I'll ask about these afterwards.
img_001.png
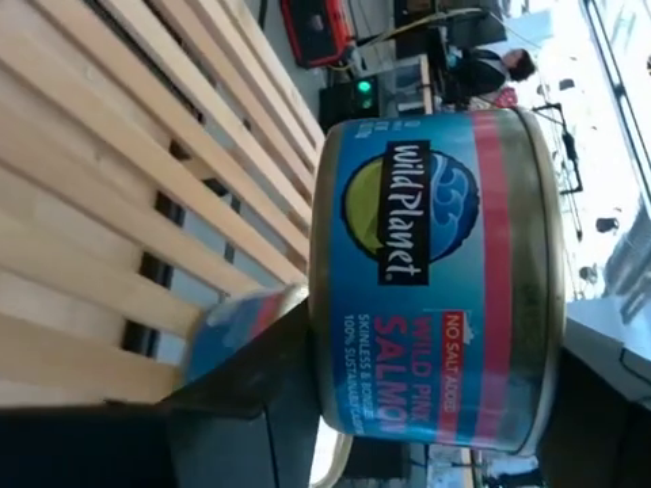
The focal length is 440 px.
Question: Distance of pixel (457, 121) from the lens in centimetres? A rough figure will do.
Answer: 9 cm

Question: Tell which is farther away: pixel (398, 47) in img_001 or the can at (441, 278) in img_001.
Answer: pixel (398, 47) in img_001

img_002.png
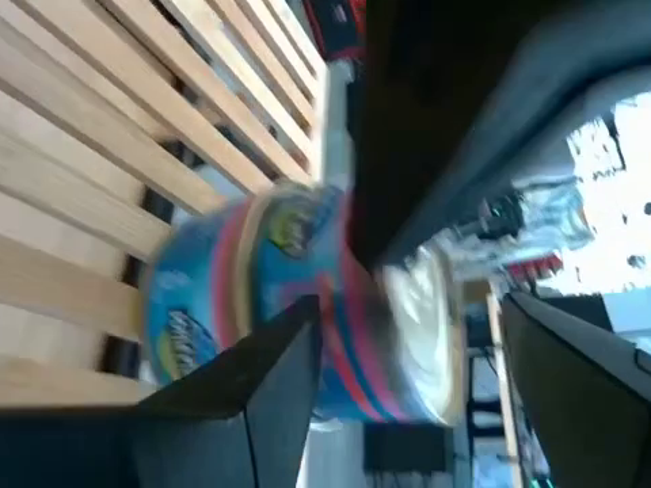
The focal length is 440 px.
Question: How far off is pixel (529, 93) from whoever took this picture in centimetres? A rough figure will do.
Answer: 6 cm

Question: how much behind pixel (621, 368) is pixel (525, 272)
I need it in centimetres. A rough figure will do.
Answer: 366 cm

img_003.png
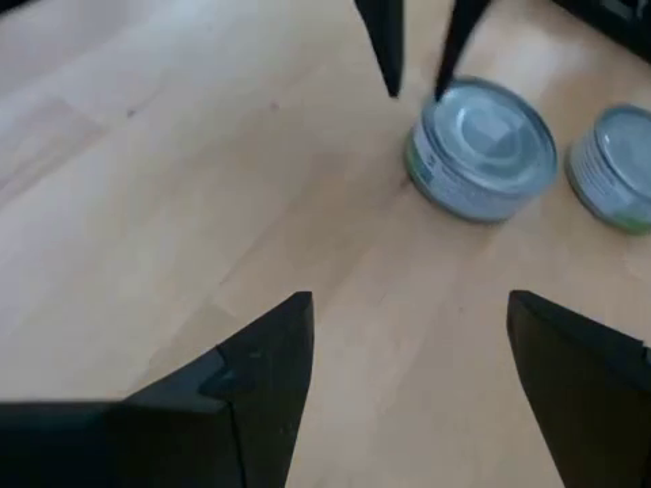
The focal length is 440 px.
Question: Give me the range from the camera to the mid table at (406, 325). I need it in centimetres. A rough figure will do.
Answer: 21 cm

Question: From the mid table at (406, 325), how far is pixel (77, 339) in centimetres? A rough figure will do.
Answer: 14 cm

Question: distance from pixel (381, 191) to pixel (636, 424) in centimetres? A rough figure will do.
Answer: 20 cm

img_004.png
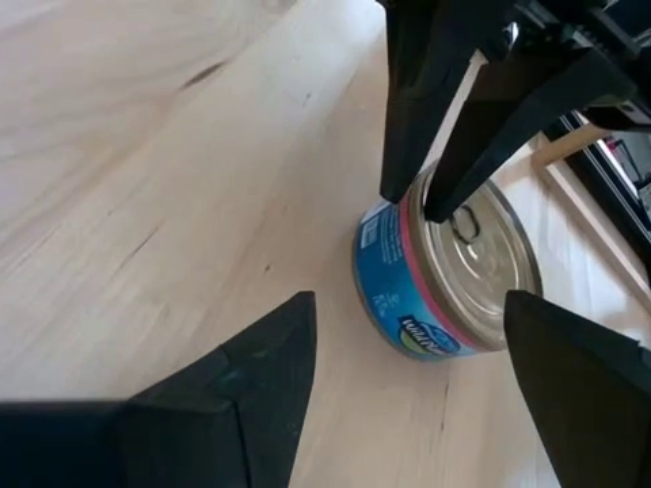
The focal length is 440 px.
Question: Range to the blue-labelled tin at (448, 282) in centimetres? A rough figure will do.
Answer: 16 cm

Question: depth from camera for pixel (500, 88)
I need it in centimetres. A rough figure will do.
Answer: 16 cm

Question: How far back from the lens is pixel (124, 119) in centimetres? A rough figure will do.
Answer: 15 cm

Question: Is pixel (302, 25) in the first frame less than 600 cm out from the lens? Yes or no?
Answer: yes

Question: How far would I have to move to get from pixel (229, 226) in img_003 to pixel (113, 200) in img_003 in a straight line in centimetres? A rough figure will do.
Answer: 5 cm

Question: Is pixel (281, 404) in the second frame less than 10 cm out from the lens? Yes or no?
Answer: yes

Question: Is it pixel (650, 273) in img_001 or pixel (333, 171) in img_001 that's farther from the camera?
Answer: pixel (650, 273) in img_001

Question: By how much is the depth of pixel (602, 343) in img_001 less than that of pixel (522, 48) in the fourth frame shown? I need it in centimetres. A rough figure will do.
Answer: 9 cm

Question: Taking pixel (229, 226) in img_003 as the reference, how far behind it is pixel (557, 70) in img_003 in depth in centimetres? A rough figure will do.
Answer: 13 cm

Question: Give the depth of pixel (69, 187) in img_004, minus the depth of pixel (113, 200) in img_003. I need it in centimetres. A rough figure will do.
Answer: -8 cm

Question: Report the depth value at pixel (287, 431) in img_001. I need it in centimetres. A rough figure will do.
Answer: 7 cm

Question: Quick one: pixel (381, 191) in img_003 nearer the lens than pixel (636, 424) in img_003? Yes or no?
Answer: no

